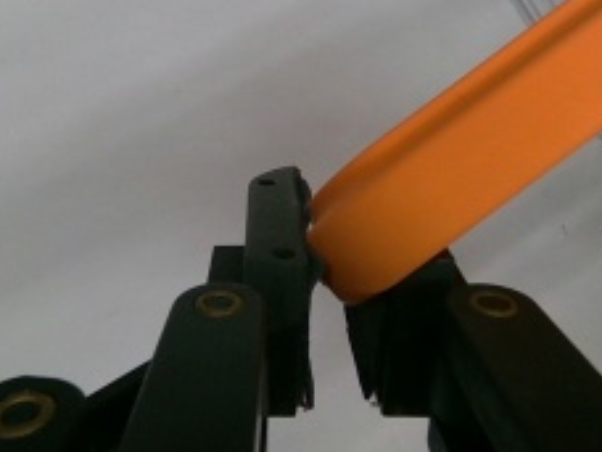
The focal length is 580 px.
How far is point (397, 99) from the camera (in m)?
0.26
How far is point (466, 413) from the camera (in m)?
0.08
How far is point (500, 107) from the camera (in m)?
0.09
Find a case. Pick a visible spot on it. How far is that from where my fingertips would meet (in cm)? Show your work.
Where the fingertips would meet: pixel (339, 229), depth ≈ 11.2 cm
Case: pixel (547, 99), depth ≈ 8.5 cm
Ahead = object depth − fingertip depth = 8.5 − 11.2 = -2.7 cm
Right of the fingertips ≈ 2.9 cm
Down from the fingertips ≈ -2.0 cm
Distance = √(ahead² + right² + down²) = √((-2.7)² + 2.9² + (-2.0)²) = 4.4 cm
